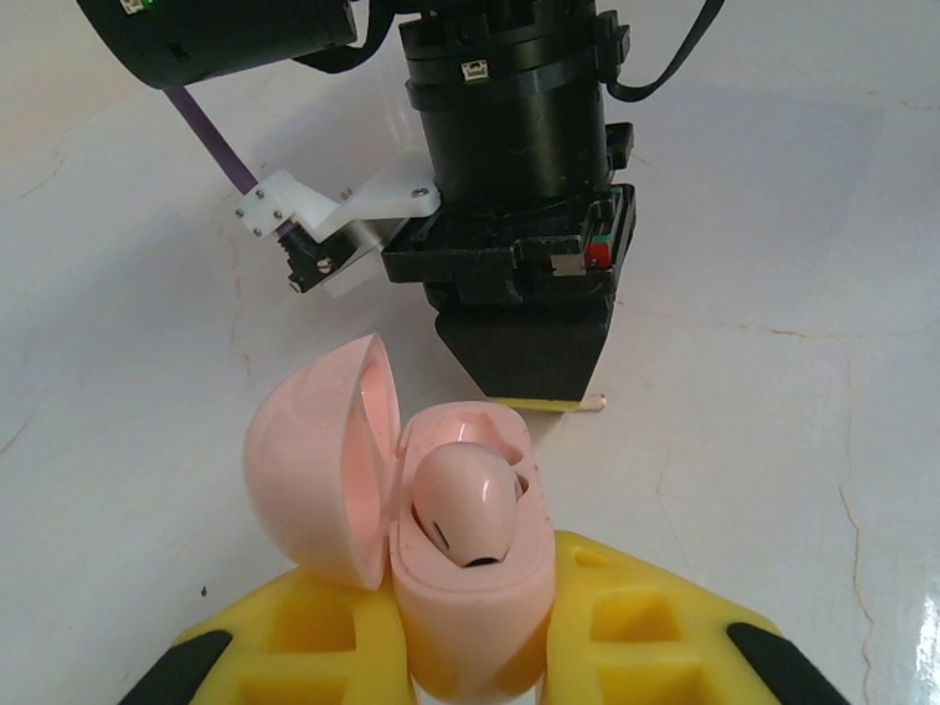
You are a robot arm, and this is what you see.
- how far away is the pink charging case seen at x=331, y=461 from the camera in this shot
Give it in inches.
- 2.4 in
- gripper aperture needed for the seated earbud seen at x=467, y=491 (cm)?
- 1.3 cm
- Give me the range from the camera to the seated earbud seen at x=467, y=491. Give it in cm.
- 6.7 cm
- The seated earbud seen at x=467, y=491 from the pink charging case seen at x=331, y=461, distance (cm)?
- 1.6 cm
